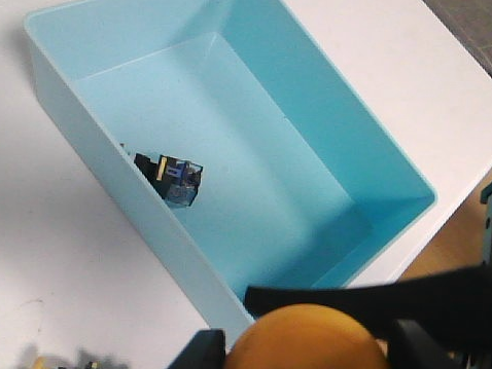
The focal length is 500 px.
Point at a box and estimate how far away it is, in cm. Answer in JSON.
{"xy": [205, 74], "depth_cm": 55.1}
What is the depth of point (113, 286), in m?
0.434
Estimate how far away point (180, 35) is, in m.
0.542
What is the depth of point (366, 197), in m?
0.567
